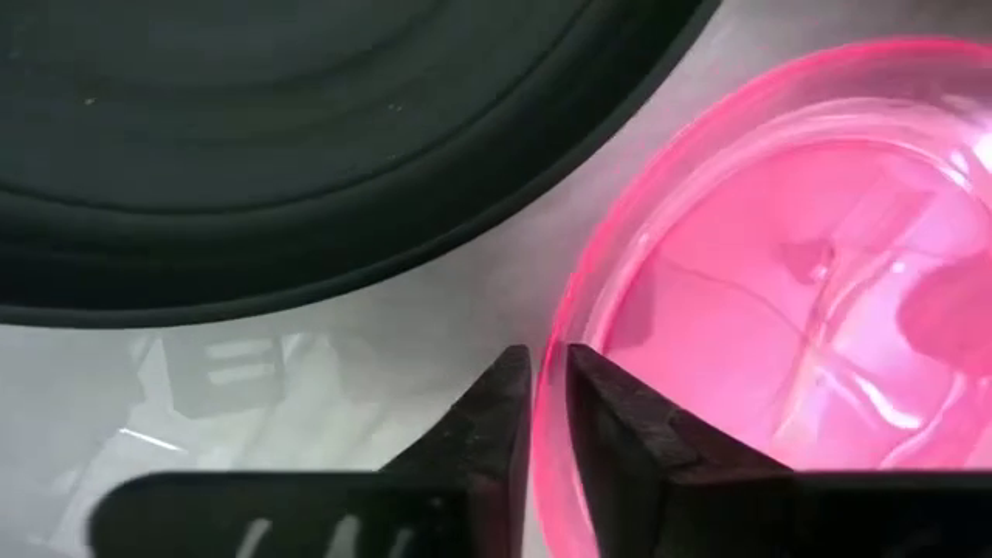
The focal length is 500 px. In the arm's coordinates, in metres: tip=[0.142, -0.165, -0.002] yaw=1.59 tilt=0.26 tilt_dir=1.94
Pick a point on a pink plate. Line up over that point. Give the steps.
Pink plate: at (791, 295)
Where the gripper would land: (543, 367)
Gap right in the image: about 0.063 m
Gap up in the image: about 0.012 m
Image right, in the arm's axes = (cos(yaw), sin(yaw)) = (cos(1.59), sin(1.59)) = (-0.019, 1.000)
Image up, in the arm's axes = (-sin(yaw), cos(yaw)) = (-1.000, -0.019)
Move = gap right * image right + gap up * image up = 0.063 * (-0.019, 1.000) + 0.012 * (-1.000, -0.019) = (-0.013, 0.063) m
Goal = tip + move = (0.142, -0.165) + (-0.013, 0.063) = (0.129, -0.102) m
Length of the move = sqrt((-0.013)^2 + 0.063^2) = 0.064 m
Already lined up (within 0.02 m)? 0.064 >= 0.02, so no
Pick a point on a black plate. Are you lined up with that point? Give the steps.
Black plate: at (295, 107)
Where the gripper would land: (543, 367)
Gap right in the image: about -0.047 m
Gap up in the image: about 0.054 m
Image right, in the arm's axes = (cos(yaw), sin(yaw)) = (cos(1.59), sin(1.59)) = (-0.019, 1.000)
Image up, in the arm's axes = (-sin(yaw), cos(yaw)) = (-1.000, -0.019)
Move = gap right * image right + gap up * image up = -0.047 * (-0.019, 1.000) + 0.054 * (-1.000, -0.019) = (-0.053, -0.048) m
Goal = tip + move = (0.142, -0.165) + (-0.053, -0.048) = (0.089, -0.213) m
Length of the move = sqrt((-0.053)^2 + (-0.048)^2) = 0.072 m
Lined up (within 0.02 m)? 0.072 >= 0.02, so no
